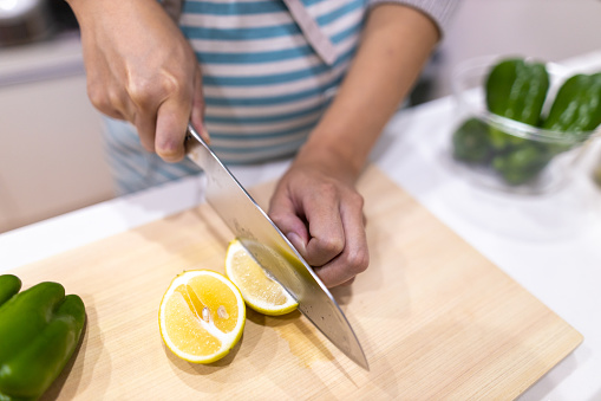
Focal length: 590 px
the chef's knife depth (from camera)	41cm.
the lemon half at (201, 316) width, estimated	6cm.
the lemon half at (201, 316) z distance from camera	40cm.
